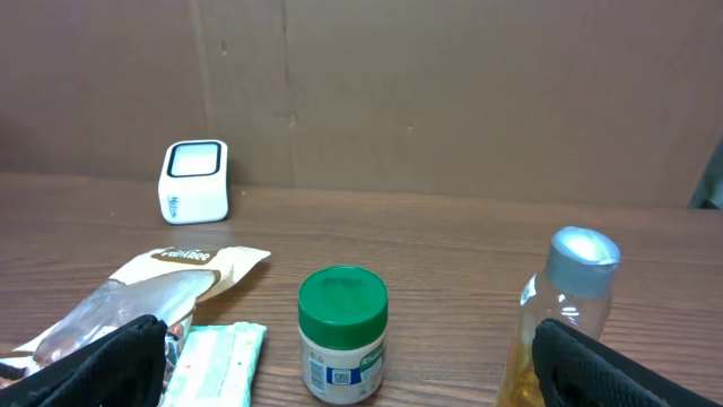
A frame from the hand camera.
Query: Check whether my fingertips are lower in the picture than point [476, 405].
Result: No.
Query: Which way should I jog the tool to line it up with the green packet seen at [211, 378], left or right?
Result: Left, no doubt.
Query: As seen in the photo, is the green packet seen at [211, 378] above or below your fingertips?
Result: In the photo, the green packet seen at [211, 378] is below the fingertips.
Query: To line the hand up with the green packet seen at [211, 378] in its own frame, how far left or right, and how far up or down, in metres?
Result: You'd move 0.11 metres to the left and 0.16 metres down.
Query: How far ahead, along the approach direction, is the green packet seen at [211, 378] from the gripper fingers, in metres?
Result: I'd say 0.12 metres.
